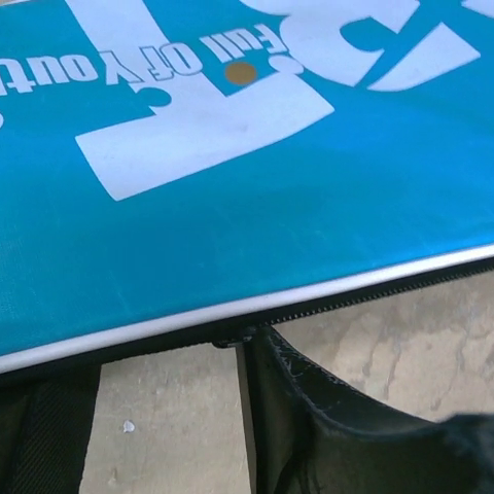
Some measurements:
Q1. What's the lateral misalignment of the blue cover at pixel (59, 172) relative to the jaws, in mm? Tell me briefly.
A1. 32 millimetres left to line up with the blue cover at pixel (59, 172).

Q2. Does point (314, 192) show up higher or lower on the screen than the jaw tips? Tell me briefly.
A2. In the shot, point (314, 192) appears higher than the jaw tips.

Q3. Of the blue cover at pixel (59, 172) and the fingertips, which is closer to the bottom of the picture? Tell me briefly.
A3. The fingertips are nearer the bottom of the picture than the blue cover at pixel (59, 172).

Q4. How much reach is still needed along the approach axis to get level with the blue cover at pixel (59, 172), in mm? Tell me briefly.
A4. That'd be 17 millimetres.

